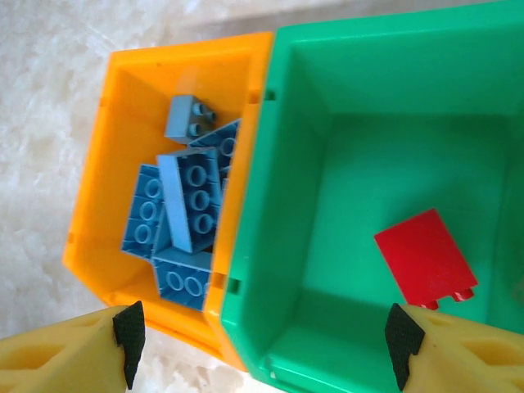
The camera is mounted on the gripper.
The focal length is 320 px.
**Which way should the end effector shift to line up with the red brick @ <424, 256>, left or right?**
right

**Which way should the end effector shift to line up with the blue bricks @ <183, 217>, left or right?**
left

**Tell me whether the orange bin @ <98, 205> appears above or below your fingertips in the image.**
above

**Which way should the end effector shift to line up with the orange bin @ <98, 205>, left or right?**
left

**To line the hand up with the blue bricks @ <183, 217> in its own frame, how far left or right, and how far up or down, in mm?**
48 millimeters to the left, then 23 millimeters down

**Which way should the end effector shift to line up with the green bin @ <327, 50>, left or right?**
right

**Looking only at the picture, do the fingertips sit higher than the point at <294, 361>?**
yes

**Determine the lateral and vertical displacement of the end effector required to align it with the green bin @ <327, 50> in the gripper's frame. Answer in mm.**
30 millimeters to the right, then 70 millimeters up

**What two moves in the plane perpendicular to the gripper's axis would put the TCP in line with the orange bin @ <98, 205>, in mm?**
106 millimeters to the left, then 21 millimeters down

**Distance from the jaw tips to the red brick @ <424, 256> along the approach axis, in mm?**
about 55 millimeters

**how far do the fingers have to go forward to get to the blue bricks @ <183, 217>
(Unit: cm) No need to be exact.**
about 10 centimeters

